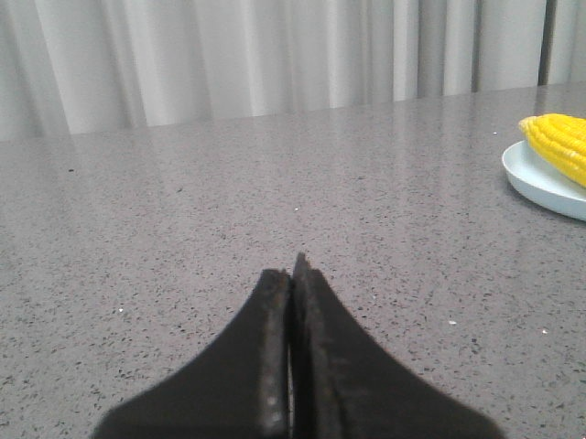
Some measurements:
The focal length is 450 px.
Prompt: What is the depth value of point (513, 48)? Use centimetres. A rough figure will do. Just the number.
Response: 75

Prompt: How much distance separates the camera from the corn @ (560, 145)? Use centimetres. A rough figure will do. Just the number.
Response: 37

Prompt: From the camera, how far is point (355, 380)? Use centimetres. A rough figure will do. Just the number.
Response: 7

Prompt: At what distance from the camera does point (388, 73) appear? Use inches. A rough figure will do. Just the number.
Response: 30

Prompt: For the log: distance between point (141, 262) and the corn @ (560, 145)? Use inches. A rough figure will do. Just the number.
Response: 13

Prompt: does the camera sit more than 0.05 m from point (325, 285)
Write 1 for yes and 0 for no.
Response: 1

